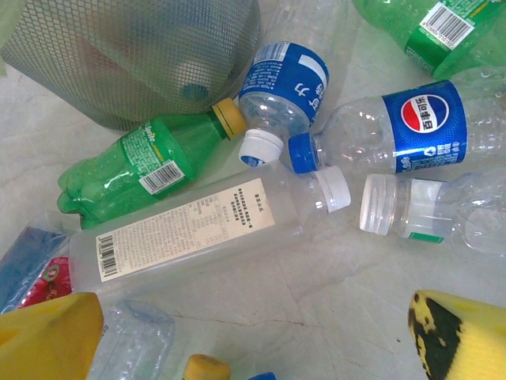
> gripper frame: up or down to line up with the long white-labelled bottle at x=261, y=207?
Shift down.
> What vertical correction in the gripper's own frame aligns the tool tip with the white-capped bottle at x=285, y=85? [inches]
Move 1.7 inches up.
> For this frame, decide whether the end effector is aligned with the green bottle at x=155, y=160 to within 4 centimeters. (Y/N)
N
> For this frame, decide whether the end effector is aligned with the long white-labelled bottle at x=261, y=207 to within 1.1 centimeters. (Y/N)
N
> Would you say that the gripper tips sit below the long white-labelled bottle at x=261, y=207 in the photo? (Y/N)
Y.
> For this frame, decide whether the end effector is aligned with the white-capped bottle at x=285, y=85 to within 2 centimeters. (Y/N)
N
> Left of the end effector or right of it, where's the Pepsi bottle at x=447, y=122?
Going by the photo, right.
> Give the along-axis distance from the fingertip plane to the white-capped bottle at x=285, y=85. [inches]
About 6.5 inches, forward only.
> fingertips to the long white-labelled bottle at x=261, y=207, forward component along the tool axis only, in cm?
About 10.6 centimeters, forward only.
